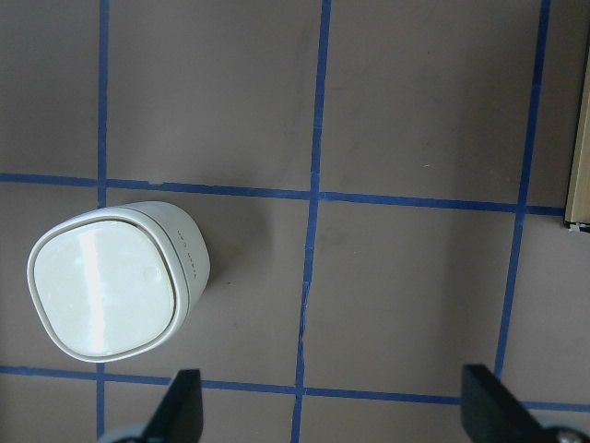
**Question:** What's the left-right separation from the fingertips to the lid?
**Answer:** left 7.0 in

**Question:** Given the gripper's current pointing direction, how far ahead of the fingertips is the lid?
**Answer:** 8.0 in

